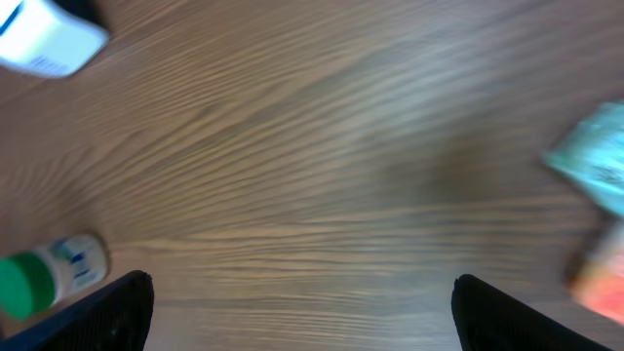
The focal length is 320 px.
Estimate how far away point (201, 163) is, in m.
0.310
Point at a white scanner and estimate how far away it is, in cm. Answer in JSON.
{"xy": [53, 32], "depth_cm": 28.4}
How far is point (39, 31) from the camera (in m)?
0.279
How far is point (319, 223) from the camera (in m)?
0.274
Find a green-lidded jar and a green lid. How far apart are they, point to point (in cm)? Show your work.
Green-lidded jar: pixel (46, 273), depth ~ 32.2 cm
Green lid: pixel (26, 281), depth ~ 30.9 cm
Difference in the image plane ~ 0.8 cm
Depth difference = 32.2 - 30.9 = 1.3 cm
Distance = sqrt(difference in the image plane**2 + depth difference**2) = sqrt(0.8**2 + 1.3**2) = 1.5 cm
